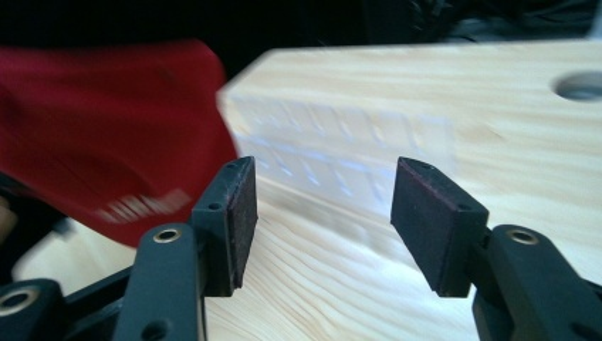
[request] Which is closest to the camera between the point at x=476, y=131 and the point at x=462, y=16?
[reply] the point at x=476, y=131
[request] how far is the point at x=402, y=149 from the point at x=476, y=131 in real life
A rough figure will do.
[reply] 7 centimeters
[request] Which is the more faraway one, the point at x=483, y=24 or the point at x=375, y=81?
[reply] the point at x=483, y=24
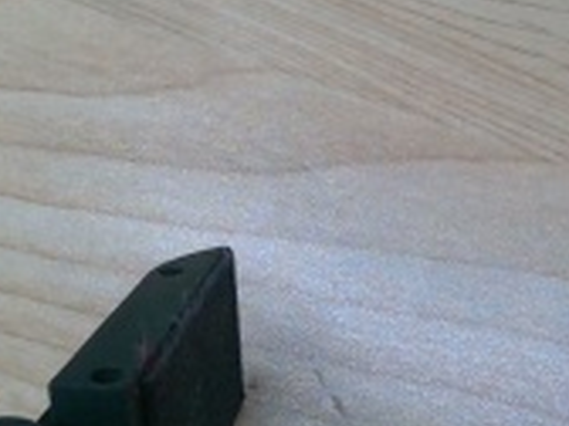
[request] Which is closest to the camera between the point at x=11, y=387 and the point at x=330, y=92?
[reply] the point at x=11, y=387
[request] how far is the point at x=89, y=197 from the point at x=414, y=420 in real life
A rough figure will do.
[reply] 7 centimeters
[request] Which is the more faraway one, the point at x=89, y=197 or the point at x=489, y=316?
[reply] the point at x=89, y=197
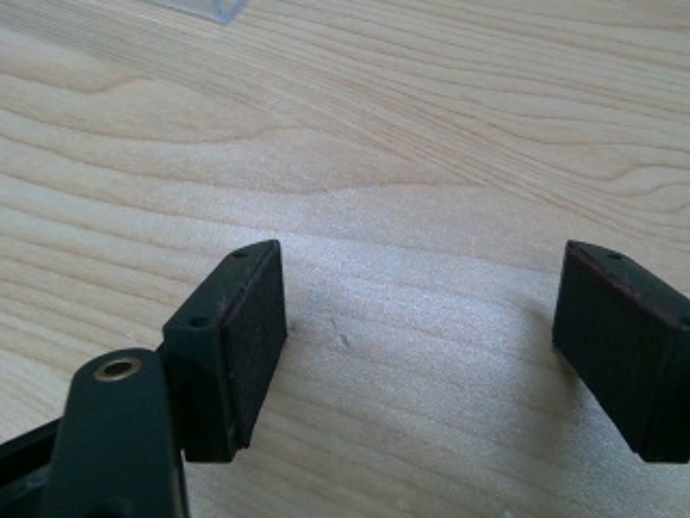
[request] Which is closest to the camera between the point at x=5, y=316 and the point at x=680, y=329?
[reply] the point at x=680, y=329
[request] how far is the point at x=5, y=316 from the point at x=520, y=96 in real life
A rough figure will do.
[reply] 15 centimeters
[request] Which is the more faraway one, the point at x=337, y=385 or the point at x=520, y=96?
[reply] the point at x=520, y=96
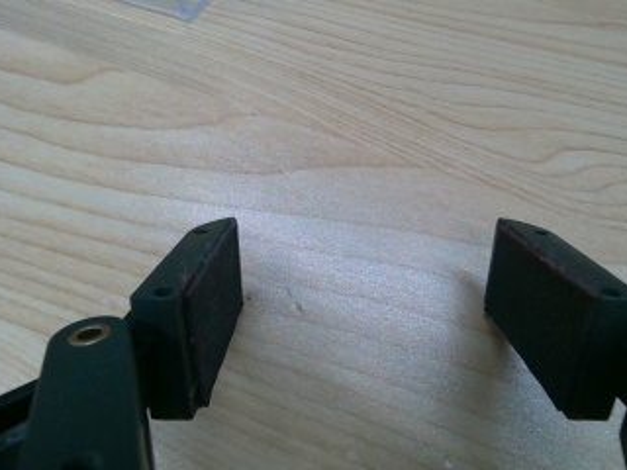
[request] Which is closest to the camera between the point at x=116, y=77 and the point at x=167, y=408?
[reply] the point at x=167, y=408
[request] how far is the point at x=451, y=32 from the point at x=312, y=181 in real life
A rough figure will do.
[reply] 8 centimeters
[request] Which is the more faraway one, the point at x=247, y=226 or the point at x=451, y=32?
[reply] the point at x=451, y=32
